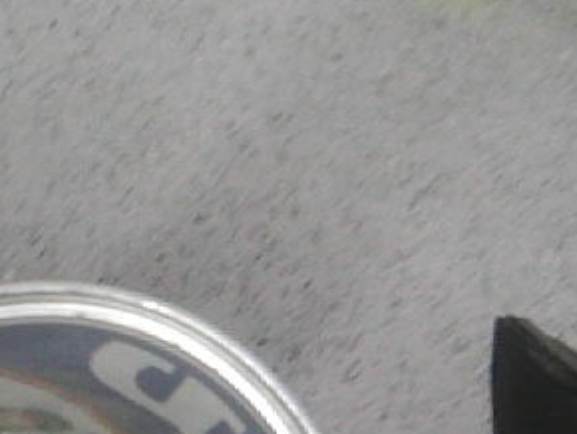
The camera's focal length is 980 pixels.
For my depth test, please say which of the surface at column 303, row 186 and the surface at column 506, row 421 is the farther object.
=> The surface at column 303, row 186
Let me know the depth of the surface at column 293, row 96.
=> Approximately 38.0 cm
I want to know how far the surface at column 297, row 106 is from the camera.
=> Approximately 38.0 cm
In three-dimensional space, how far apart are the surface at column 506, row 421 and the surface at column 297, row 106?
=> Approximately 28.0 cm
How far from the camera would you say the surface at column 373, row 112 is?
=> Approximately 39.1 cm
What distance separates the surface at column 291, row 281 from the camera?
=> Approximately 35.1 cm
Where along the depth axis is the surface at column 36, row 216, counting from the camera?
=> Approximately 32.6 cm
